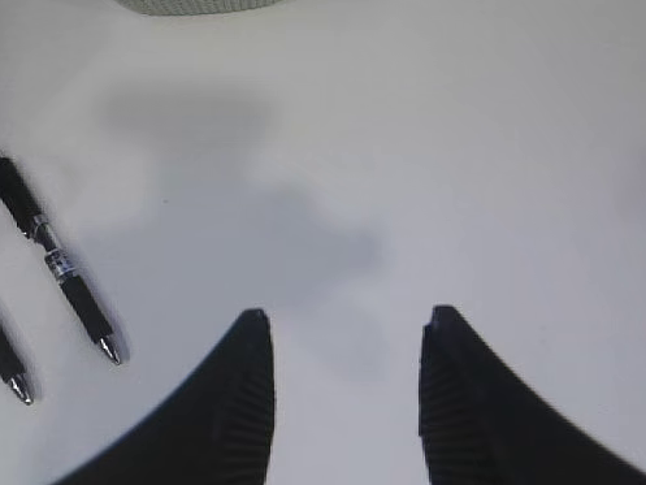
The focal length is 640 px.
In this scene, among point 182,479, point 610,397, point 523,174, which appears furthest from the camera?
point 523,174

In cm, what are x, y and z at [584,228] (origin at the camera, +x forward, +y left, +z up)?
(37.8, -15.7, 0.9)

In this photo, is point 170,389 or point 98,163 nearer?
point 170,389

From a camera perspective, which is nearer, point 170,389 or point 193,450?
point 193,450

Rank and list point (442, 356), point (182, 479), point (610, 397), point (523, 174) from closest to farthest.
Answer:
1. point (182, 479)
2. point (442, 356)
3. point (610, 397)
4. point (523, 174)

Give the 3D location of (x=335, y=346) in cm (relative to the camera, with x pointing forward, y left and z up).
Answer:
(36.3, -0.7, -5.8)

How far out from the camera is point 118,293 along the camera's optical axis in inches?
14.53

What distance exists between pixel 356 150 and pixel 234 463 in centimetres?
31.8

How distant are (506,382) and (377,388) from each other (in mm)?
275

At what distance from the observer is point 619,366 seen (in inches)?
14.22

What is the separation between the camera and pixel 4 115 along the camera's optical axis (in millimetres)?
393

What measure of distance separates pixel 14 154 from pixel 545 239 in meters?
0.320

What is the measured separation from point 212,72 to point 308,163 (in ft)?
0.283

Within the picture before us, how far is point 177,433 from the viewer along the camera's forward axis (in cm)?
7.9

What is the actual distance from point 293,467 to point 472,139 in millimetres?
216

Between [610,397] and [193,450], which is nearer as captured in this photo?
[193,450]

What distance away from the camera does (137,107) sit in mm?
395

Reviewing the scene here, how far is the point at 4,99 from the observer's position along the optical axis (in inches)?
15.57

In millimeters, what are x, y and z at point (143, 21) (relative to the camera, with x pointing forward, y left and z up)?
(408, 115, 142)

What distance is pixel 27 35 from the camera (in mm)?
405

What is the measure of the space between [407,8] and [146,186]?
20.4 cm

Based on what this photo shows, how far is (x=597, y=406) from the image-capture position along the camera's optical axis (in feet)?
1.170

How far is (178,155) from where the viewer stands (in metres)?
0.388
